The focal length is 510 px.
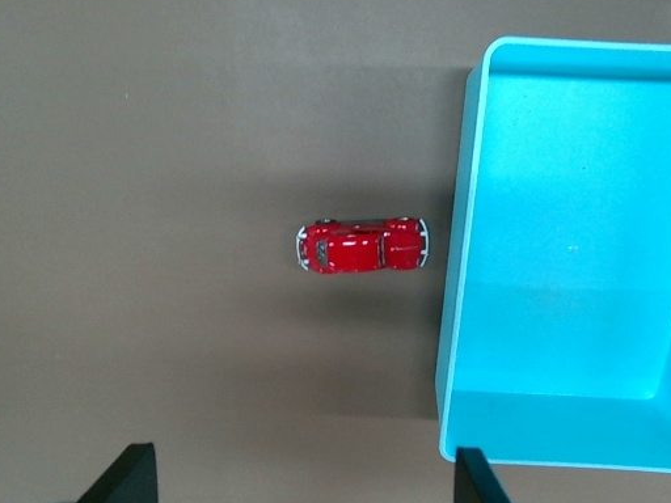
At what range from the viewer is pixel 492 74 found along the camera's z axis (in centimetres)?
42.5

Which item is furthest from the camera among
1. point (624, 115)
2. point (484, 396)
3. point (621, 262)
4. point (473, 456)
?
point (484, 396)

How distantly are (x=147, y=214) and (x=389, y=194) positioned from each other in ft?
0.73

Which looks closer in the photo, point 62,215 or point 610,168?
point 610,168

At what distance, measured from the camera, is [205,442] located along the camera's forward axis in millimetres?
529

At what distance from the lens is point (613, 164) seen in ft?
1.44

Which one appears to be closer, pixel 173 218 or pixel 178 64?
pixel 178 64

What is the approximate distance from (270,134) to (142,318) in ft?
0.72

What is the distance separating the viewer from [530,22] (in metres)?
0.41

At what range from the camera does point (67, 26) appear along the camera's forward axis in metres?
0.43

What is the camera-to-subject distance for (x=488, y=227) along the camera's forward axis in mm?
460

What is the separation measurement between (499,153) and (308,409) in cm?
30.8

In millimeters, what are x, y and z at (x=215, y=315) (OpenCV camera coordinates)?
(-116, 62, 492)

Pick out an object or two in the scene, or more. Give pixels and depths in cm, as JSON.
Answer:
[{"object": "toy", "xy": [361, 248], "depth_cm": 43.2}, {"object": "box", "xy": [575, 288], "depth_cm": 46.8}]

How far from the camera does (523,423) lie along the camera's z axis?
45.1 cm

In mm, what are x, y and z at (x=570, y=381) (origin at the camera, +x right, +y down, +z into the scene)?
(234, 130, 492)

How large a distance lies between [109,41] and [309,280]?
0.876 feet

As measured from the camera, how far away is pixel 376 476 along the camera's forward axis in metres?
0.53
